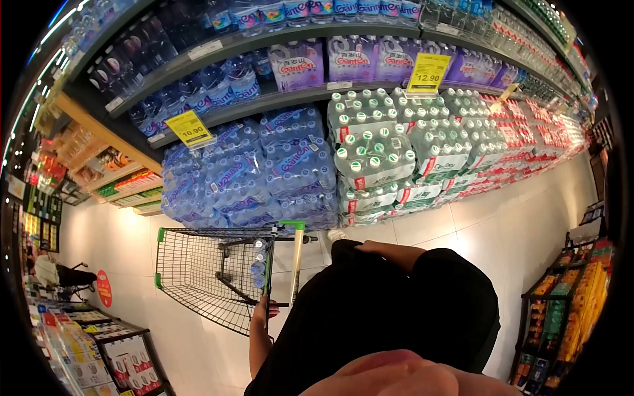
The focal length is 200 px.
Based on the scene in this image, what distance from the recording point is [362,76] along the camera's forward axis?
70.6cm

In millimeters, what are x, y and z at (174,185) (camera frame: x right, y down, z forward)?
(-662, -49, 830)

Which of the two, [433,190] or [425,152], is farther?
[433,190]

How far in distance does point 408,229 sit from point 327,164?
114.3 cm

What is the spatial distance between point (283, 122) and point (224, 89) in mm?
296

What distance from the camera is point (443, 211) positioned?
1.50 meters

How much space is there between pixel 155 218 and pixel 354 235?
2175mm

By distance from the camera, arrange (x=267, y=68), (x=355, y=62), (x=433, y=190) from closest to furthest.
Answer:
1. (x=355, y=62)
2. (x=267, y=68)
3. (x=433, y=190)

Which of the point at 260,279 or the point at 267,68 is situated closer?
the point at 267,68

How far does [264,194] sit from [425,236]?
1.44 meters

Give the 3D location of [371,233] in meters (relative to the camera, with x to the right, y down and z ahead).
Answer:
(0.489, 0.301, 1.535)

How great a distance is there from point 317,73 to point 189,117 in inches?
21.08

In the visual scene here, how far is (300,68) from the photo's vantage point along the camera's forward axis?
631mm

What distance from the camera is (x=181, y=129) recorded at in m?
0.72

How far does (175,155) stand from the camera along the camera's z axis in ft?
2.80

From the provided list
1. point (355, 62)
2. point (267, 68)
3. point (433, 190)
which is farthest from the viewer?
point (433, 190)

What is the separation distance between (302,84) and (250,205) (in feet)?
1.81

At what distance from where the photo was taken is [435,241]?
147.8 cm

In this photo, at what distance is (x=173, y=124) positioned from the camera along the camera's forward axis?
67.2 cm

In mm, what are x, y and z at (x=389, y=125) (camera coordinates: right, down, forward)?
(300, -264, 693)

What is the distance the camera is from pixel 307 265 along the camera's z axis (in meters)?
1.53

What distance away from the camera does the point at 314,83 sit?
706mm
